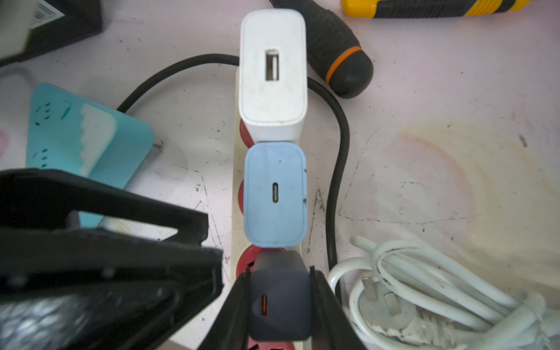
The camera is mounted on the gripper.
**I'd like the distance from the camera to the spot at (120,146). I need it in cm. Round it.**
approximately 15 cm

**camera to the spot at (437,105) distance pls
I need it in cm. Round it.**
approximately 16 cm

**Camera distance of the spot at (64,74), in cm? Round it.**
approximately 22 cm

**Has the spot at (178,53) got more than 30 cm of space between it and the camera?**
no

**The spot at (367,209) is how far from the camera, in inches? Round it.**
approximately 6 in

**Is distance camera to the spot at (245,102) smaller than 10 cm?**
yes

